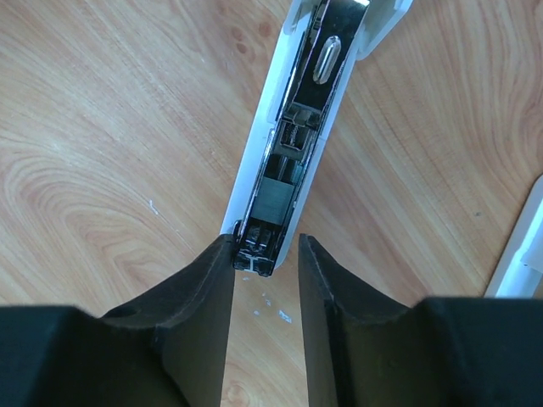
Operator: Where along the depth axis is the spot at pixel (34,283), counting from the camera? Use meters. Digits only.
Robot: 0.160
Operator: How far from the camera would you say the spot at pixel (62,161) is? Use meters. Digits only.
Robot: 0.148
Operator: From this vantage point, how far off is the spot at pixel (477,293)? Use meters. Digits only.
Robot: 0.176
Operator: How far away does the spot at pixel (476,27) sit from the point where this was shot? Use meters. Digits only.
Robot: 0.145
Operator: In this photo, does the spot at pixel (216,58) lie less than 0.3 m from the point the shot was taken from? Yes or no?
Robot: yes
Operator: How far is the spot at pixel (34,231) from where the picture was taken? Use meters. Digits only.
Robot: 0.154
